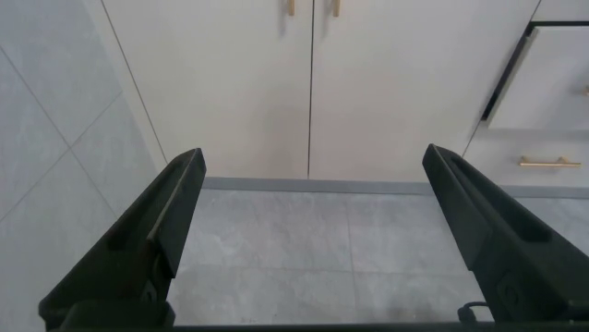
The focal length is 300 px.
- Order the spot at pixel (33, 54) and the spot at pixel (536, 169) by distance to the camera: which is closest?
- The spot at pixel (33, 54).
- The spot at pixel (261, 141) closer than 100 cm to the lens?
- Yes.
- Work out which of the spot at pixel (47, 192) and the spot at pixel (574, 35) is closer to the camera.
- The spot at pixel (47, 192).
